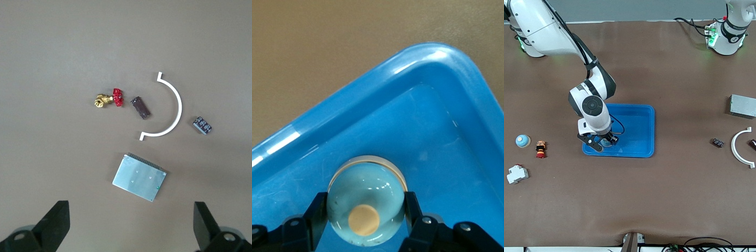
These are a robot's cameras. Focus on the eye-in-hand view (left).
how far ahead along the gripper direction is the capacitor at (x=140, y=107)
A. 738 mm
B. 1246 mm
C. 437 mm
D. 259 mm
C
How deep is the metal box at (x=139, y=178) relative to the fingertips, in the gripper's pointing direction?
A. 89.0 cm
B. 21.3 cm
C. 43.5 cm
C
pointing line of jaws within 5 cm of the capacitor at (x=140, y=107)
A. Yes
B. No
B
